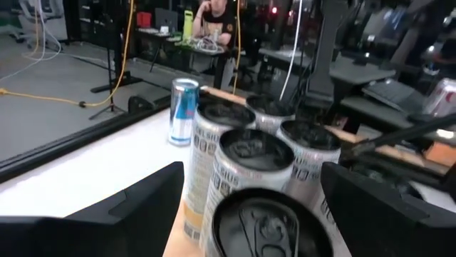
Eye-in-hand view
**Question:** Would a robot be mistaken if it reported that the silver-and-blue can near column 186, row 86 appears left of the black-topped can near column 273, row 113 in the camera image?
**Answer:** No

**Question:** If this photo were turned upside down, would the black-topped can near column 273, row 113 show up to the right or left of the silver-and-blue can near column 186, row 86?
**Answer:** Left

**Question:** With a depth crop keeping only points closer than some threshold, which of the silver-and-blue can near column 186, row 86 or the black-topped can near column 273, row 113 could be kept while the other is removed?
**Answer:** The black-topped can

